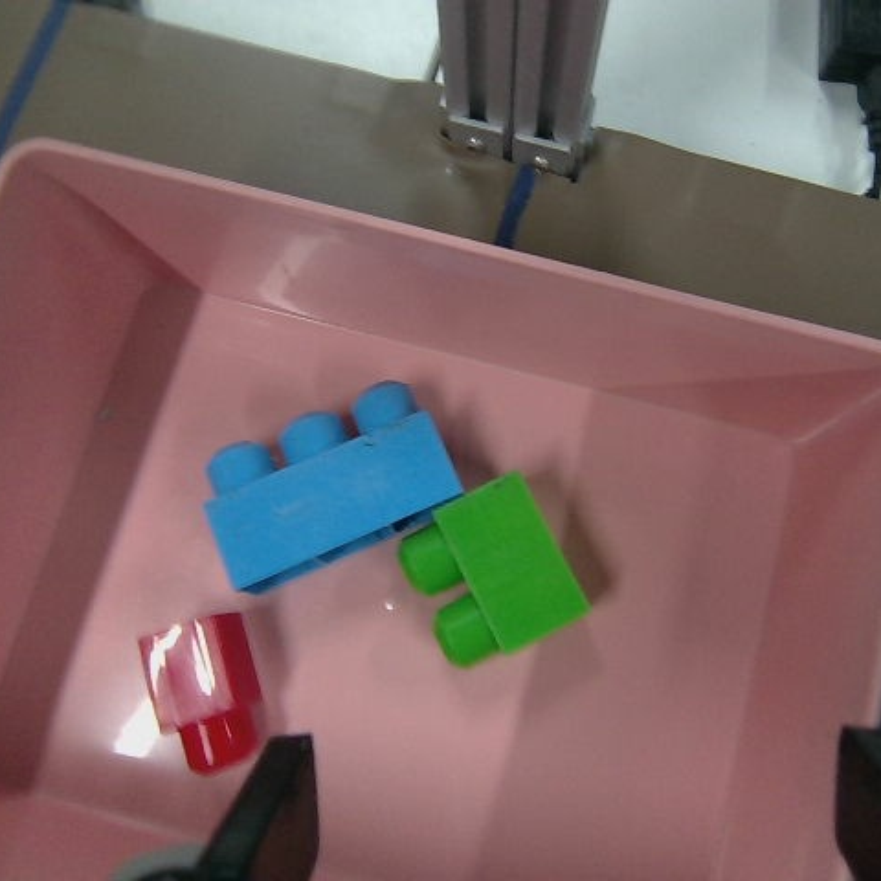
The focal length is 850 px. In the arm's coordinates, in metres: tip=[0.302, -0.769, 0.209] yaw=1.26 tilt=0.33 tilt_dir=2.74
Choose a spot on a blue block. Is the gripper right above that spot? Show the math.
Blue block: pixel (344, 494)
Going straight down, the gripper lands at: (526, 692)
Gap right in the picture ≈ -0.071 m
Gap up in the picture ≈ 0.078 m
Picture right, in the arm's axes = (cos(yaw), sin(yaw)) = (cos(1.26), sin(1.26)) = (0.306, 0.952)
Picture up, in the arm's axes = (-sin(yaw), cos(yaw)) = (-0.952, 0.306)
Move = gap right × picture right + gap up × picture up = -0.071 × (0.306, 0.952) + 0.078 × (-0.952, 0.306) = (-0.096, -0.044) m
New position = tip + move = (0.302, -0.769) + (-0.096, -0.044) = (0.206, -0.813) m
Length of the move = √((-0.096)² + (-0.044)²) = 0.106 m
Lined up (within 0.02 m)? 0.106 ≥ 0.02, so no
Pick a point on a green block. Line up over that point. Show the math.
Green block: pixel (490, 542)
Going straight down, the gripper lands at: (526, 692)
Gap right in the picture ≈ -0.015 m
Gap up in the picture ≈ 0.058 m
Picture right, in the arm's axes = (cos(yaw), sin(yaw)) = (cos(1.26), sin(1.26)) = (0.306, 0.952)
Picture up, in the arm's axes = (-sin(yaw), cos(yaw)) = (-0.952, 0.306)
Move = gap right × picture right + gap up × picture up = -0.015 × (0.306, 0.952) + 0.058 × (-0.952, 0.306) = (-0.060, 0.003) m
New position = tip + move = (0.302, -0.769) + (-0.060, 0.003) = (0.242, -0.766) m
Length of the move = √((-0.060)² + 0.003²) = 0.060 m
Lined up already (within 0.02 m)? 0.060 ≥ 0.02, so no
